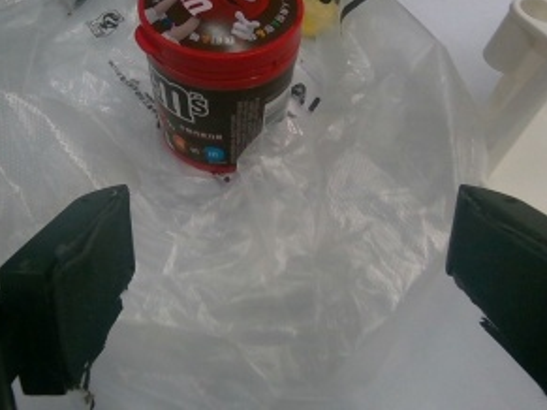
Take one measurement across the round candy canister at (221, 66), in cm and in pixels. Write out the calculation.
Real size ≈ 5.5 cm
Opposite edges: (149, 63), (292, 69)
Apparent size = sqrt((292 - 149)^2 + (69 - 63)^2) = 143 px
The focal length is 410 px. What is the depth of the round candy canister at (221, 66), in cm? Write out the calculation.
Depth = focal length * real size / apparent size = 410 * 5.5 / 143 = 15.8 cm
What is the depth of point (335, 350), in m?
0.121
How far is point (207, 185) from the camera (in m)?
0.194
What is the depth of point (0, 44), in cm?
19.2
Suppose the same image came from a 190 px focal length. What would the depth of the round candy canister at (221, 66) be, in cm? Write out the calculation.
Depth = focal length * real size / apparent size = 190 * 5.5 / 143 = 7.3 cm
